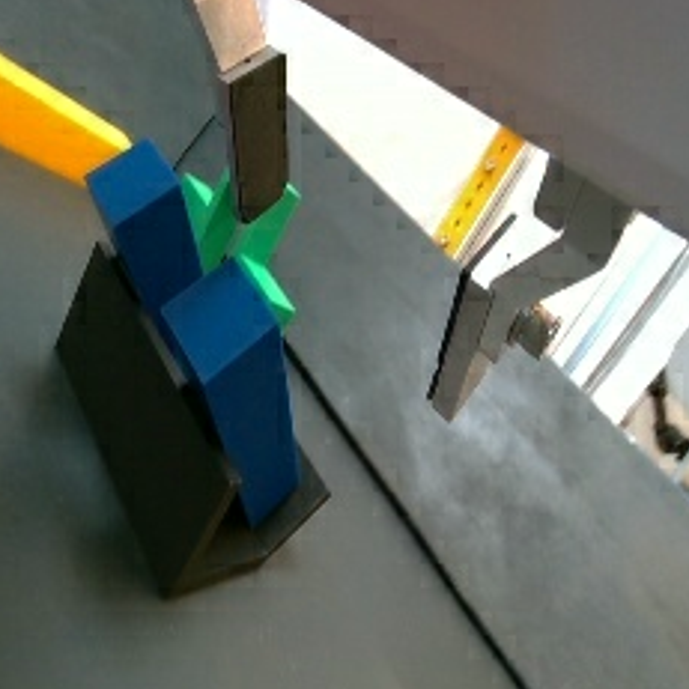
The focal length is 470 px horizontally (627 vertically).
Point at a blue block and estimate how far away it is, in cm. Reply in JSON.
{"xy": [225, 338], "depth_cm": 15.4}
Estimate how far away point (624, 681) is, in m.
0.32
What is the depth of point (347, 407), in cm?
41.3
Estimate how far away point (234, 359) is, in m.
0.15
